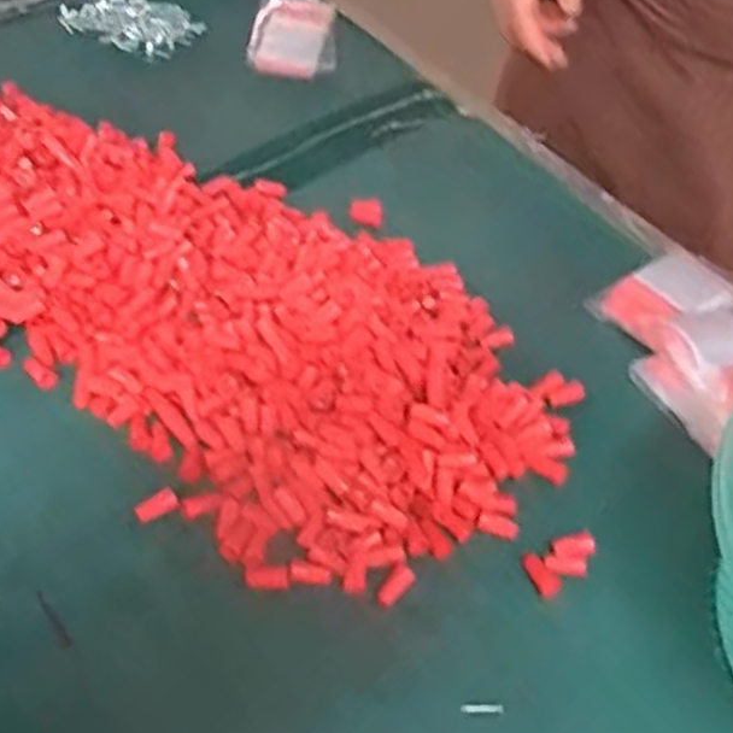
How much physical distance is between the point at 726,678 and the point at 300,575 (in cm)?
22.2

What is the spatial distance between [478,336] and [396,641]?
0.745 feet

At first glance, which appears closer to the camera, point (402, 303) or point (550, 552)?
point (550, 552)

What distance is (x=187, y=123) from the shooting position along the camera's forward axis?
770 millimetres

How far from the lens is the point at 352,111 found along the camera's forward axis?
79.4 cm

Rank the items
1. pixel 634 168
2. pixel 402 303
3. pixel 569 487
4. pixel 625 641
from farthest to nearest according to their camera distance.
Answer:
pixel 634 168 > pixel 402 303 > pixel 569 487 > pixel 625 641

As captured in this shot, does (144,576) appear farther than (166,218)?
No

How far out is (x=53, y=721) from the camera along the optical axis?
420mm

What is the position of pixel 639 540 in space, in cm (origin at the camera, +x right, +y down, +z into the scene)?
(15.3, 9.8, 51.5)

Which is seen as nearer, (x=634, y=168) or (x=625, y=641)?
(x=625, y=641)

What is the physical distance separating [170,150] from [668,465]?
434 mm

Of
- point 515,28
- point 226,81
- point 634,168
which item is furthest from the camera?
point 634,168

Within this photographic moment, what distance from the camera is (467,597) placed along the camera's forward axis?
477 millimetres

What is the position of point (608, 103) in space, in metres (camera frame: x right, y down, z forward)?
(0.238, -0.259, 0.926)

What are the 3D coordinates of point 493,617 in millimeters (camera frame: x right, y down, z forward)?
(66, 130, 471)

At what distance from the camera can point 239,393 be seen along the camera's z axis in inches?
21.30

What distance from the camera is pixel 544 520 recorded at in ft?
1.692

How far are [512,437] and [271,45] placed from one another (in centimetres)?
48.7

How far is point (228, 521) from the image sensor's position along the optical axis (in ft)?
1.637

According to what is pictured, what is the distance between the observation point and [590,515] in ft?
1.720

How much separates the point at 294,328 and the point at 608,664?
0.259 metres

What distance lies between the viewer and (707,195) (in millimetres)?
861

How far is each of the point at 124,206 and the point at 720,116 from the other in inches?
19.27
